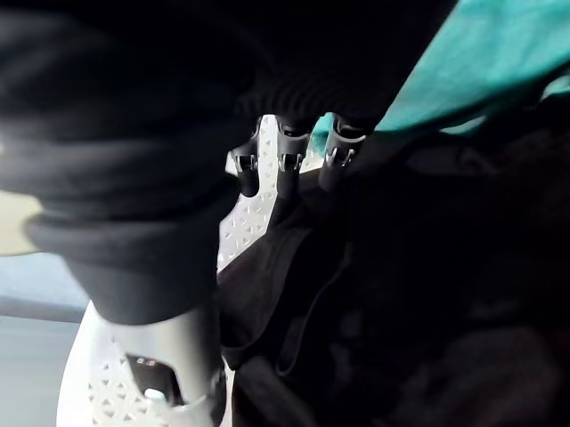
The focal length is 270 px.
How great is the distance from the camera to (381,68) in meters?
0.062

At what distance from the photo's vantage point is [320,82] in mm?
63

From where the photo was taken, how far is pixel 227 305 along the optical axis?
0.168 metres

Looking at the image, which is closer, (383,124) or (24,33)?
(24,33)

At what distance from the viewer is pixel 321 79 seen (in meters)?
0.062

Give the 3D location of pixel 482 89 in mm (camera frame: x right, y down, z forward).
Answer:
(123, -82, 161)

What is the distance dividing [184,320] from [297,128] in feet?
0.319

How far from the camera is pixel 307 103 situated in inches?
2.67

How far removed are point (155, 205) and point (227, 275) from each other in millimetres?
134

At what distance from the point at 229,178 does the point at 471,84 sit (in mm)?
175

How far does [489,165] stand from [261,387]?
7.83 inches

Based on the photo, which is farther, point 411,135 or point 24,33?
point 411,135

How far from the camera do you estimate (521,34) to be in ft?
0.450

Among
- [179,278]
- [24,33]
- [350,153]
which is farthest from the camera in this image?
[350,153]

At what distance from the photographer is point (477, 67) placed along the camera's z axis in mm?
152

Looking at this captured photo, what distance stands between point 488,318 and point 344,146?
130mm

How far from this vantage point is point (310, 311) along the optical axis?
164mm

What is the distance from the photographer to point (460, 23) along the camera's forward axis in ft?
0.459

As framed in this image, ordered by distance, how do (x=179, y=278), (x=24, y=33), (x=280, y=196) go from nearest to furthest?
(x=24, y=33)
(x=179, y=278)
(x=280, y=196)

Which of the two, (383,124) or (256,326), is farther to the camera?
(383,124)

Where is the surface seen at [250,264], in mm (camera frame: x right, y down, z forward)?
(-18, 27, 177)

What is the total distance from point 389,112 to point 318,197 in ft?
0.248

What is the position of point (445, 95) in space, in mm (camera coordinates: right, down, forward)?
(105, -81, 167)
